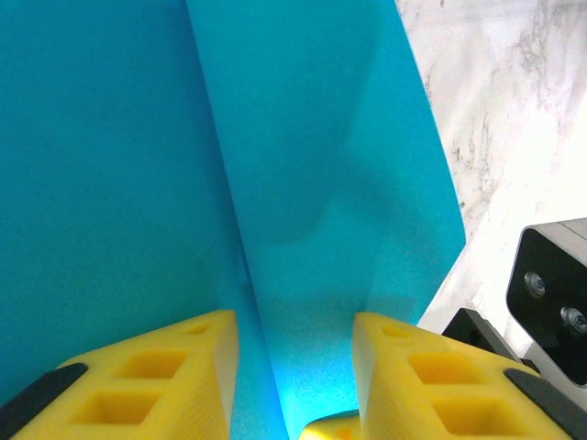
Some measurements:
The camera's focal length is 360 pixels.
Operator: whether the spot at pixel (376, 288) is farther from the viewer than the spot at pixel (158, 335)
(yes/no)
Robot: Yes
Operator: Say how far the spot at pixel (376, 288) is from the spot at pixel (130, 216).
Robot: About 6.6 centimeters.
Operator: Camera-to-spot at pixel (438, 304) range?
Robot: Estimated at 24.8 centimeters.
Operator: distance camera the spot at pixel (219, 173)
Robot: About 8.5 centimeters from the camera.
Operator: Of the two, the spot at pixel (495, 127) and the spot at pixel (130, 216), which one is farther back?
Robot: I'd go with the spot at pixel (495, 127).
